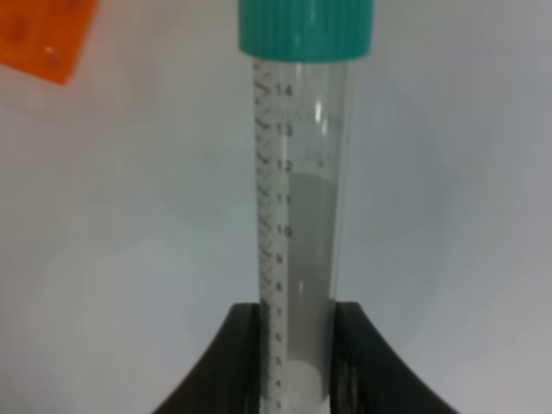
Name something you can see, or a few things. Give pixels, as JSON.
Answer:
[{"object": "teal cap", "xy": [306, 26]}]

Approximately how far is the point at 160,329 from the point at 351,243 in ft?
0.399

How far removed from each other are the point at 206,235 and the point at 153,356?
0.076 meters

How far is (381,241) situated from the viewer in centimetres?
30.5

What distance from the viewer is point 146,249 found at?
12.00 inches

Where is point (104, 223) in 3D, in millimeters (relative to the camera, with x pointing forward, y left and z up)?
(306, 99, -8)

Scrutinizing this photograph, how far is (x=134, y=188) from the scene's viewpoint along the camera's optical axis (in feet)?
1.005

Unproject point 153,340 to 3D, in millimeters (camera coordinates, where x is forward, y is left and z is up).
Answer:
(302, 70, -75)

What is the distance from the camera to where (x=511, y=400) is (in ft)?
0.984

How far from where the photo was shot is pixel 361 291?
11.95 inches

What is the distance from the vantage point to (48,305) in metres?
0.304

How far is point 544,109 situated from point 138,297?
0.262 m

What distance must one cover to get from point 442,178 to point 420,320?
3.28 inches

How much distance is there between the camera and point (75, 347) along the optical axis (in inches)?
11.91

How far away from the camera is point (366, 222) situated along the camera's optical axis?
305 millimetres
